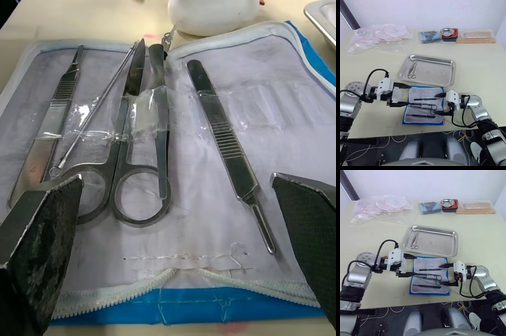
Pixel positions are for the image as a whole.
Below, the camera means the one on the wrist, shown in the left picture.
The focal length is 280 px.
the spot at (331, 120) to the spot at (46, 294) dist (centimeters) = 12.1
the instruments seen at (120, 155) to the spot at (119, 133) dist (centimeters) = 1.2
the spot at (43, 216) to the spot at (9, 186) dist (centimeters) = 3.9
